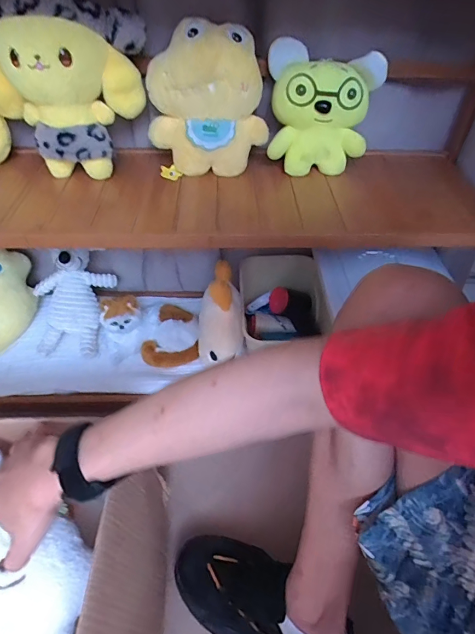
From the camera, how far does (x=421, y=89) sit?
2.142 feet

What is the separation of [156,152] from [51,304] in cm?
38.3

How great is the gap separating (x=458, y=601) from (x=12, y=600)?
17.42 inches

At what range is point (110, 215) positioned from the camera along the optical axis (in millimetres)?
582

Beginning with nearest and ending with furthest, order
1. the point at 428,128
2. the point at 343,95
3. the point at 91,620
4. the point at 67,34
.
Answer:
1. the point at 91,620
2. the point at 67,34
3. the point at 343,95
4. the point at 428,128

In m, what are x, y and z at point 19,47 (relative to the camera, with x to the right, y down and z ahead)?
(-0.283, -0.349, 0.509)

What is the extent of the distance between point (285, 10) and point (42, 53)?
1.378 feet

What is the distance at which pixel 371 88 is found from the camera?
2.070 feet

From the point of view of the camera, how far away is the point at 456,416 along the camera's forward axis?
0.751ft

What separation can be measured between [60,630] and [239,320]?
18.82 inches

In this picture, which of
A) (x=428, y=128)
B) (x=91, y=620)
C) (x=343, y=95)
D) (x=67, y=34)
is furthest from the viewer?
(x=428, y=128)

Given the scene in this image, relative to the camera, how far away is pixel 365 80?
612 mm

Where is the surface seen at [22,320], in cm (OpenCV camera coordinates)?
(-46.3, 0.8, 84.4)

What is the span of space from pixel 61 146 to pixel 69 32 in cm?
14.4

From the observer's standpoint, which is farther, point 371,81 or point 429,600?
point 371,81

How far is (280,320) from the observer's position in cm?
83.9

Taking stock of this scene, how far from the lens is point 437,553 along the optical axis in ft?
1.258

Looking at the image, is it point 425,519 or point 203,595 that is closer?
point 425,519

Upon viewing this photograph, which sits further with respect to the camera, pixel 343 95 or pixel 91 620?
pixel 343 95

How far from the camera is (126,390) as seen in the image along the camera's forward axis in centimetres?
76.2

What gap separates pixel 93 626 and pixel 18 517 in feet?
0.416

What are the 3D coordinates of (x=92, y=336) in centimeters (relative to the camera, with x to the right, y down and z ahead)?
(-30.9, 4.1, 83.4)

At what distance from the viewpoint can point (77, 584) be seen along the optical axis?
16.80 inches
